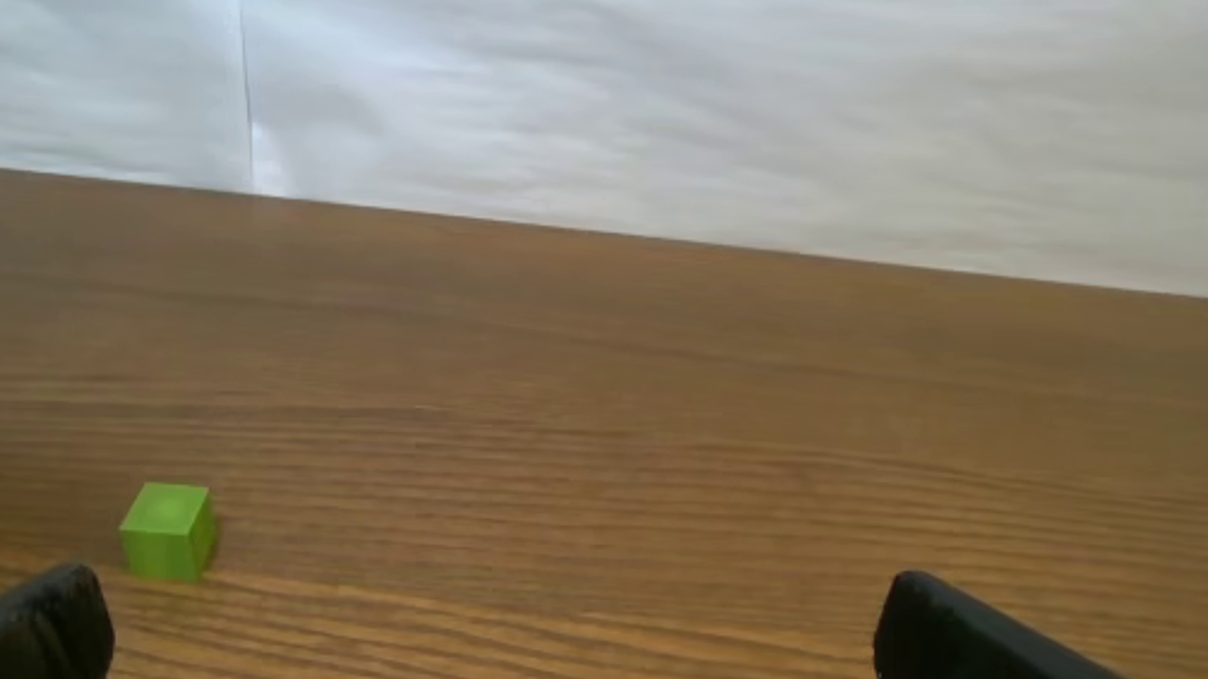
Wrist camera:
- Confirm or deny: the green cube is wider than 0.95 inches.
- yes
